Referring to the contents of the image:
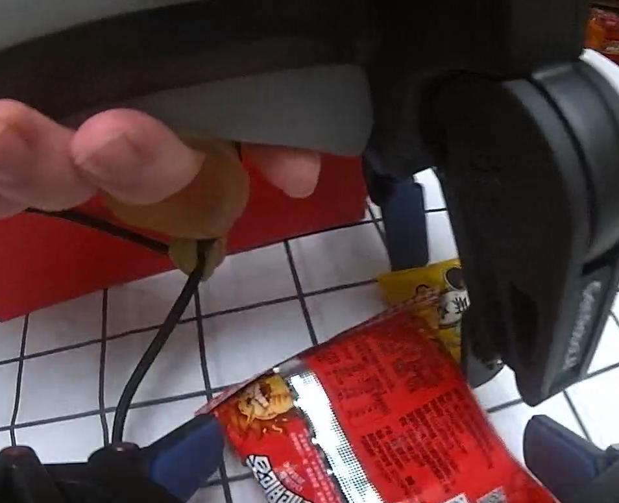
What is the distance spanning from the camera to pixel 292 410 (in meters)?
0.15

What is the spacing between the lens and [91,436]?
0.588ft

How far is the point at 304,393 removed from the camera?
0.15 meters

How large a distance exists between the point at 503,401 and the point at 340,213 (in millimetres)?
118

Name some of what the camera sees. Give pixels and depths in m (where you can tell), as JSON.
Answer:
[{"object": "black cable", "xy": [154, 345]}, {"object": "red noodle packet", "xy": [381, 449], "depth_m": 0.137}, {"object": "red box", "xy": [63, 254], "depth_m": 0.200}]

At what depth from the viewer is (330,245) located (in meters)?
0.24

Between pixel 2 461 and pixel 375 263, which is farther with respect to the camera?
pixel 375 263

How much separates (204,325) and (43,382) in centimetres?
8.5

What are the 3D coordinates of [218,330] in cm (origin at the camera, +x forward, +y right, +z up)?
(21.3, -4.1, -3.4)

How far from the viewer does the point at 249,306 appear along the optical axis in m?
0.22

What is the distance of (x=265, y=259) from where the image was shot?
9.40 inches

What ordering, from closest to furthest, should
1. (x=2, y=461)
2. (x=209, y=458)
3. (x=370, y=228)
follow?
(x=2, y=461) < (x=209, y=458) < (x=370, y=228)

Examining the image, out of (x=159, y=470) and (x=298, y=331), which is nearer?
(x=159, y=470)

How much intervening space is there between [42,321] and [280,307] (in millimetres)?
125

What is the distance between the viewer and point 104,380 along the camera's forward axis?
7.75 inches

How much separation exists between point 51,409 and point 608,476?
0.691 ft

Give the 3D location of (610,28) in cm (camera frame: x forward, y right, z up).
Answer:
(172.1, 130.5, 107.0)

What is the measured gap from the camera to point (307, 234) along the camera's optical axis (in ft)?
0.81
